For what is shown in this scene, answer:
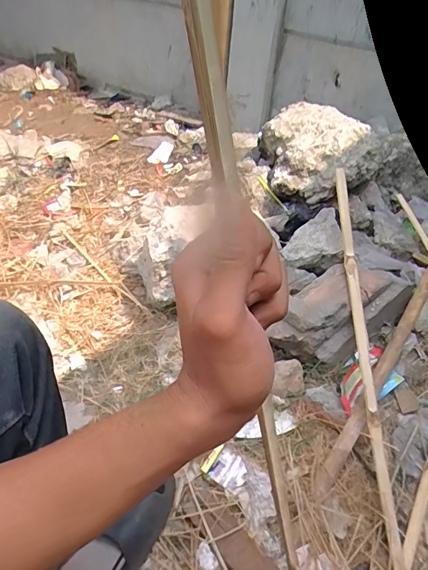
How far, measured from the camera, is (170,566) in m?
0.662

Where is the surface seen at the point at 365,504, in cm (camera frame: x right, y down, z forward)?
(26.4, 38.1, 72.5)

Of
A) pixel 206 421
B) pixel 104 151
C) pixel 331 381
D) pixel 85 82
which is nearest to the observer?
pixel 206 421

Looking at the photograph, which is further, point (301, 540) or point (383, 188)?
point (383, 188)

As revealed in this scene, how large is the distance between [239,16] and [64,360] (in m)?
1.232

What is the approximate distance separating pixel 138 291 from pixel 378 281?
59.8cm

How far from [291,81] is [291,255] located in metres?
0.811

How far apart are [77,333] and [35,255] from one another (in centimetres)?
29.2

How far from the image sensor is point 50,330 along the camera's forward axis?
39.55 inches

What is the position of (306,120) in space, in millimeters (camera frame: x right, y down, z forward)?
(278, -492, 1247)

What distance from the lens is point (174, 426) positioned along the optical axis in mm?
223

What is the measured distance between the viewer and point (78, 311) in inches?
41.12

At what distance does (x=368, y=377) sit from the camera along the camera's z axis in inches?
31.98

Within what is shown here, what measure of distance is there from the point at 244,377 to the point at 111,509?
110 millimetres

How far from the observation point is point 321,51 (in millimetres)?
1411

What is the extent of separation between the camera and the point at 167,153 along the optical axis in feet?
5.127

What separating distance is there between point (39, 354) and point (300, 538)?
538mm

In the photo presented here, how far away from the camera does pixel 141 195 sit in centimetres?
139.9

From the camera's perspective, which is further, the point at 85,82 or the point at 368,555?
the point at 85,82

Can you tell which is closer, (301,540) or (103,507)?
(103,507)

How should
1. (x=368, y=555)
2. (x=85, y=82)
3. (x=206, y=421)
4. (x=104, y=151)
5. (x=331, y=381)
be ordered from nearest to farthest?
(x=206, y=421)
(x=368, y=555)
(x=331, y=381)
(x=104, y=151)
(x=85, y=82)

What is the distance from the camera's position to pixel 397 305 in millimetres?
965

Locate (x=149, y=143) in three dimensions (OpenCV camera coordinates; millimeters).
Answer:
(-257, -560, 1648)
